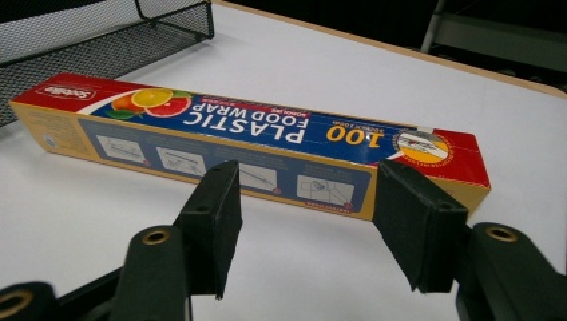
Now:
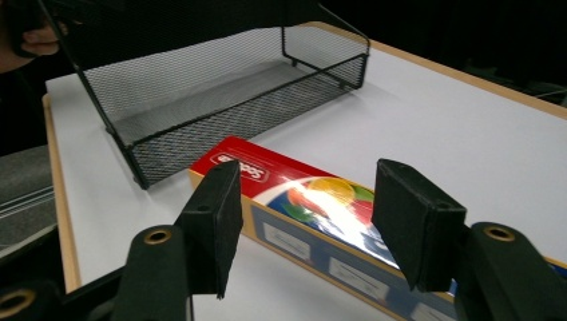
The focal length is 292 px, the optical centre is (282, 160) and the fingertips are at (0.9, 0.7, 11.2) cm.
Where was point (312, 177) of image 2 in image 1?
[138, 89]
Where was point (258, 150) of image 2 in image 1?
[89, 79]
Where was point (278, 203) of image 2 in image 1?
[102, 111]
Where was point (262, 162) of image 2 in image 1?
[90, 86]
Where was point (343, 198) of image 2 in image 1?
[161, 98]
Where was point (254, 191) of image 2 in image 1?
[78, 107]
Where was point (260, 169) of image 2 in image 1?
[87, 91]
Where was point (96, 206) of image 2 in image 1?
out of view
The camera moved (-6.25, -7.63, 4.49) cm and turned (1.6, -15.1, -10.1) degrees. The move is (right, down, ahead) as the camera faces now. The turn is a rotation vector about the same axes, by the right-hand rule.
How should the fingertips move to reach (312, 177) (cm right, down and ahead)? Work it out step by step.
Match in image 1: (138, 89)
Lens distortion: small
Corrected for the turn = (138, 89) rotated by (-1.6, 15.1, 10.1) degrees = (237, 87)
Disparity in y = 87 − 177 = -90 px
Pixels from centre = 87 − 160 = -73 px
Depth = (focal length × move down − pixels from centre × move ahead) ÷ disparity = (292 × (-7.63) − (-73) × 4.49) ÷ (-90) = (-2227.96 − (-327.77)) ÷ (-90) = -1900.19 ÷ (-90) = 21.1 cm
Right of the camera = (x − centre x) × depth ÷ focal length = (312 − 282) × 21.1 ÷ 292 = 2.2 cm
Down from the camera = (y − centre y) × depth ÷ focal length = (177 − 160) × 21.1 ÷ 292 = 1.2 cm
Offset = (right, down, depth) − fingertips = (2.2, 1.2, 21.1) − (0.9, 0.7, 11.2) = (1.3, 0.5, 9.9) cm
Would closing now pinch that exact spot? no
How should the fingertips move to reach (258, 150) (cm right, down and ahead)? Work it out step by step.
Match in image 1: (89, 79)
Lens distortion: small
Corrected for the turn = (89, 79) rotated by (-1.6, 15.1, 10.1) degrees = (199, 74)
Disparity in y = 74 − 150 = -76 px
Pixels from centre = 74 − 160 = -86 px
Depth = (focal length × move down − pixels from centre × move ahead) ÷ disparity = (292 × (-7.63) − (-86) × 4.49) ÷ (-76) = (-2227.96 − (-386.14)) ÷ (-76) = -1841.82 ÷ (-76) = 24.2 cm
Right of the camera = (x − centre x) × depth ÷ focal length = (258 − 282) × 24.2 ÷ 292 = -2.0 cm
Down from the camera = (y − centre y) × depth ÷ focal length = (150 − 160) × 24.2 ÷ 292 = -0.8 cm
Offset = (right, down, depth) − fingertips = (-2.0, -0.8, 24.2) − (0.9, 0.7, 11.2) = (-2.9, -1.5, 13.0) cm
Would closing now pinch that exact spot? no
